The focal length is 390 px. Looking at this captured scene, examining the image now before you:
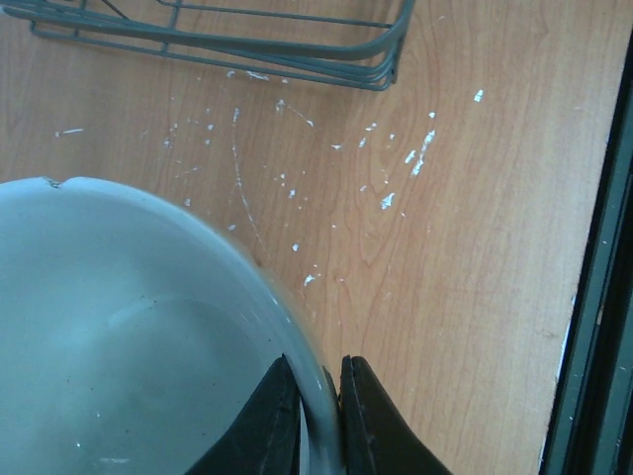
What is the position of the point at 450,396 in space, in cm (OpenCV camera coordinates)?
(9.2, 10.6, 25.8)

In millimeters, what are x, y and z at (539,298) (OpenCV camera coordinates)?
(144, 38, 244)

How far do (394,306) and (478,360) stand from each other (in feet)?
0.211

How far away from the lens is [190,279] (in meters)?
0.118

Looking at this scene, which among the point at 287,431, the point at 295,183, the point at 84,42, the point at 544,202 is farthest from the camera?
the point at 84,42

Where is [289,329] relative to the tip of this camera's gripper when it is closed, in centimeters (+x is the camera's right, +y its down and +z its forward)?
(-0.6, -1.8, -2.4)

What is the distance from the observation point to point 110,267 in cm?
11.8

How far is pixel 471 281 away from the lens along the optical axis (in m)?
0.256

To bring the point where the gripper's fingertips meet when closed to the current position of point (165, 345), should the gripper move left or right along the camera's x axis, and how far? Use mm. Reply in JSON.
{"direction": "left", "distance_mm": 50}

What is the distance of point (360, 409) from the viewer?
65 mm

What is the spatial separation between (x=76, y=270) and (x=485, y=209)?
23.3 cm

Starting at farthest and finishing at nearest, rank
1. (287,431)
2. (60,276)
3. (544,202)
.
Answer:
(544,202)
(60,276)
(287,431)

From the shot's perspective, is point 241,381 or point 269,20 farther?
point 269,20

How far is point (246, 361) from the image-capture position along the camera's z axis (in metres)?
0.120

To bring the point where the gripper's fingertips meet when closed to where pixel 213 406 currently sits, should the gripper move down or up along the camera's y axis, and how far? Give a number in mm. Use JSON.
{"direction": "down", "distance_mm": 19}

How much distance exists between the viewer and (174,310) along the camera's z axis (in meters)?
0.126

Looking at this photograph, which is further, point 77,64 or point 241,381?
point 77,64

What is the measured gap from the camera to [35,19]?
37.2 centimetres

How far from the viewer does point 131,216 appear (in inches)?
3.89

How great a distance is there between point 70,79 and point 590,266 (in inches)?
17.81

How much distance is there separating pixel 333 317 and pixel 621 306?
0.179 m

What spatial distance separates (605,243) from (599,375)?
0.080 m

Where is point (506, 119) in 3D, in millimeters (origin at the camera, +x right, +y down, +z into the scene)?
(127, -78, 252)

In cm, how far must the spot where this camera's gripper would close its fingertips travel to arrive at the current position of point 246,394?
3.7

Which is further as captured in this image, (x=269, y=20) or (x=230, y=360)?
(x=269, y=20)

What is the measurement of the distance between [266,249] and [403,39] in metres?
0.180

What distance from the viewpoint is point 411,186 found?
269 mm
